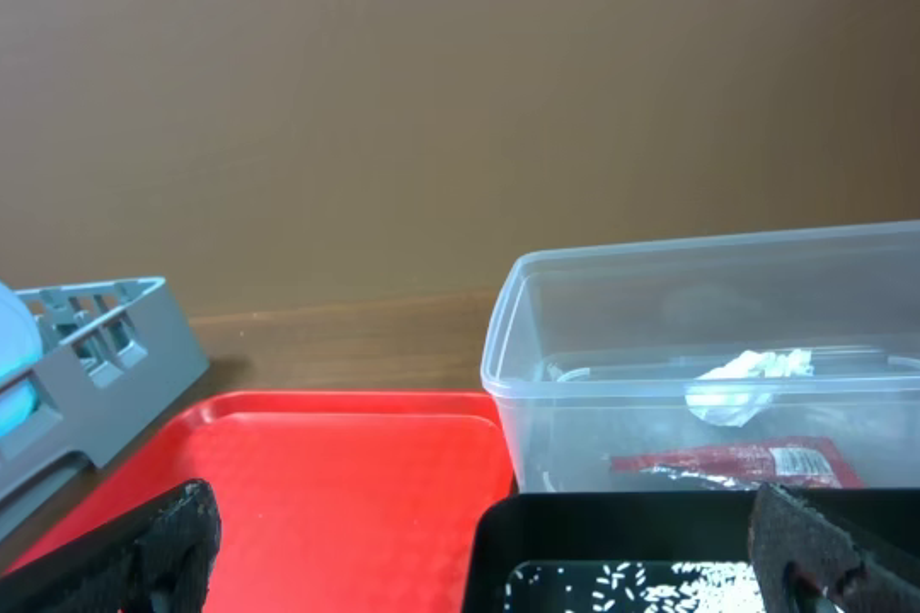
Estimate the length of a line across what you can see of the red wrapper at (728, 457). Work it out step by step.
Physical size ≈ 9.3 cm
Edge pixels: (645, 454), (847, 463)
Apparent size = √((847 − 645)² + (463 − 454)²) = 202 px
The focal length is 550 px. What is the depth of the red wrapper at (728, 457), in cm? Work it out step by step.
Depth = focal length × physical size / apparent size = 550 × 9.3 / 202 = 25.3 cm
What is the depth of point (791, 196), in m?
0.561
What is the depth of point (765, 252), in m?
0.392
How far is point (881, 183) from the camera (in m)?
0.545
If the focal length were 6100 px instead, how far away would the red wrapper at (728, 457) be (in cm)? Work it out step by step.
Depth = focal length × physical size / apparent size = 6100 × 9.3 / 202 = 280.8 cm
